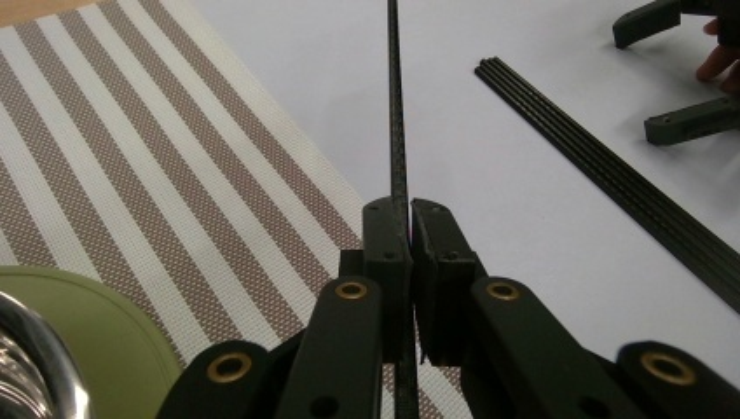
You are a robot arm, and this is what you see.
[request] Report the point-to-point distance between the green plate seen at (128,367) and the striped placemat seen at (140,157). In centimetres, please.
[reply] 10.2 centimeters
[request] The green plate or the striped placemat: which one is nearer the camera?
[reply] The green plate
